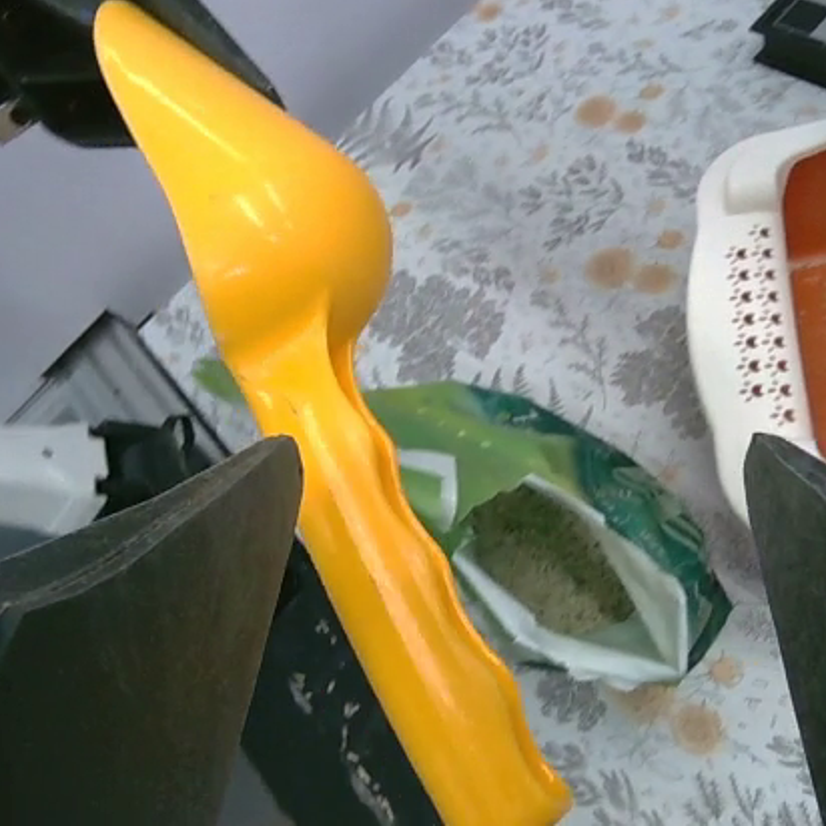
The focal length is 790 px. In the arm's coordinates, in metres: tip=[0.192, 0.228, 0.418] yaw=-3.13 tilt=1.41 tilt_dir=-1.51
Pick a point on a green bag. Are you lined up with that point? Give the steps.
Green bag: pixel (584, 516)
Where the gripper would land if it went straight down: (695, 645)
Gap right in the image ≈ -0.041 m
Gap up in the image ≈ 0.054 m
Image right, in the arm's axes = (cos(yaw), sin(yaw)) = (cos(-3.13), sin(-3.13)) = (-1.000, -0.012)
Image up, in the arm's axes = (-sin(yaw), cos(yaw)) = (0.012, -1.000)
Move = gap right · image right + gap up · image up = -0.041 · (-1.000, -0.012) + 0.054 · (0.012, -1.000) = (0.042, -0.054) m
Target = tip + move = (0.192, 0.228) + (0.042, -0.054) = (0.234, 0.174) m
Distance to move = √(0.042² + (-0.054)²) = 0.068 m
Lined up (within 0.02 m)? 0.068 ≥ 0.02, so no
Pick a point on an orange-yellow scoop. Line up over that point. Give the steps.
Orange-yellow scoop: pixel (285, 233)
Where the gripper would land if it went straight down: (695, 645)
Gap right in the image ≈ -0.049 m
Gap up in the image ≈ 0.052 m
Image right, in the arm's axes = (cos(yaw), sin(yaw)) = (cos(-3.13), sin(-3.13)) = (-1.000, -0.012)
Image up, in the arm's axes = (-sin(yaw), cos(yaw)) = (0.012, -1.000)
Move = gap right · image right + gap up · image up = -0.049 · (-1.000, -0.012) + 0.052 · (0.012, -1.000) = (0.050, -0.051) m
Target = tip + move = (0.192, 0.228) + (0.050, -0.051) = (0.242, 0.177) m
Distance to move = √(0.050² + (-0.051)²) = 0.071 m
Lined up already (within 0.02 m)? 0.071 ≥ 0.02, so no
